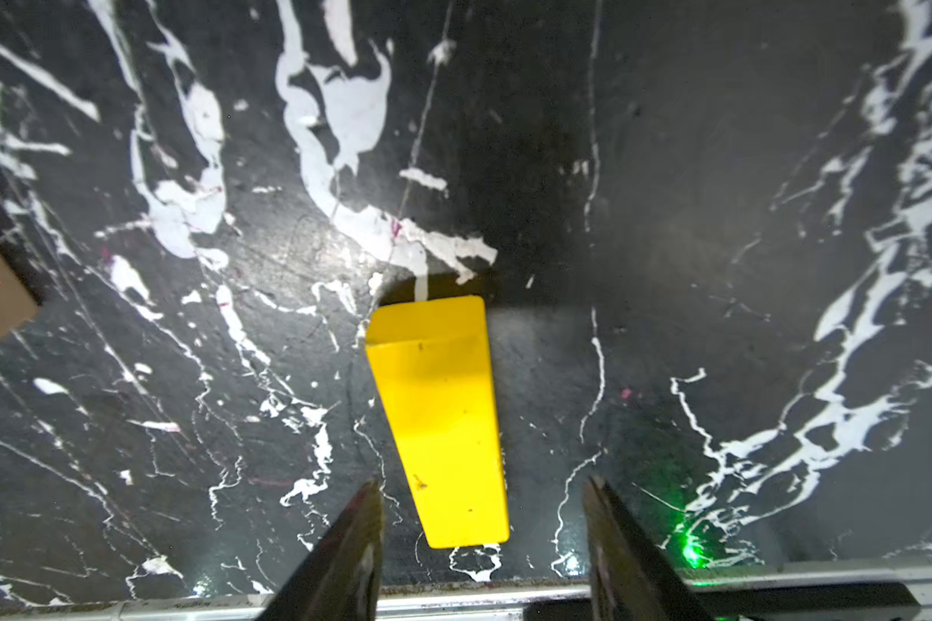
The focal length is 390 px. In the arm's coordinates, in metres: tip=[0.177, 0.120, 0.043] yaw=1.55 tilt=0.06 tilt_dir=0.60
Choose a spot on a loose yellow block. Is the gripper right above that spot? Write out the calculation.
Loose yellow block: pixel (439, 408)
Spot straight below the gripper: (488, 439)
Offset right in the image ≈ -0.013 m
Offset up in the image ≈ 0.013 m
Image right, in the arm's axes = (cos(yaw), sin(yaw)) = (cos(1.55), sin(1.55)) = (0.021, 1.000)
Image up, in the arm's axes = (-sin(yaw), cos(yaw)) = (-1.000, 0.021)
Move = offset right × image right + offset up × image up = -0.013 × (0.021, 1.000) + 0.013 × (-1.000, 0.021) = (-0.013, -0.013) m
New position = tip + move = (0.177, 0.120) + (-0.013, -0.013) = (0.164, 0.107) m
Distance to move = √((-0.013)² + (-0.013)²) = 0.018 m
Lined up (within 0.02 m)? 0.018 < 0.02, so yes
